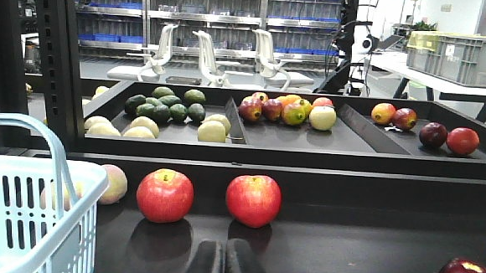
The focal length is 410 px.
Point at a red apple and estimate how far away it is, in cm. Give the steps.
Location: (164, 193)
Edges: (136, 195), (193, 195)
Size in pixels = 193 - 136 = 57 px
Physical size: about 9.7 cm
Distance = focal length * physical size / size in pixels = 410 * 9.7 / 57 = 69.8 cm
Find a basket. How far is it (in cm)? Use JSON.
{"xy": [25, 268], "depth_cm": 33.7}
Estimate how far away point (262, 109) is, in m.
1.423
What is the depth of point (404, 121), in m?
1.380
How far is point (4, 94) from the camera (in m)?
0.835
